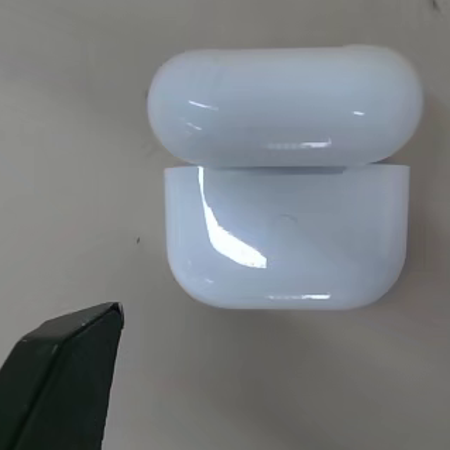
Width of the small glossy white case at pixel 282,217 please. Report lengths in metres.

roughly 0.049 metres

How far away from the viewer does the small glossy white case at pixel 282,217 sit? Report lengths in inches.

roughly 4.3 inches

